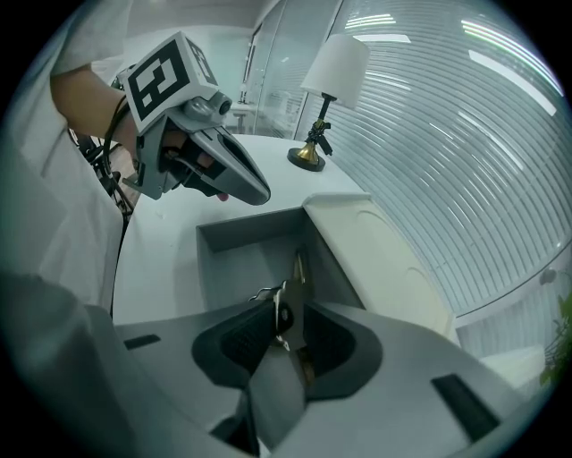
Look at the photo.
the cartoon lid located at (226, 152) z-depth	Cartoon lid not found.
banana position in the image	Not in frame.
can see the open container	Yes.
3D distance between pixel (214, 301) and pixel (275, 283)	2.8 inches.
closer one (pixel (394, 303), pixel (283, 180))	Pixel (394, 303).
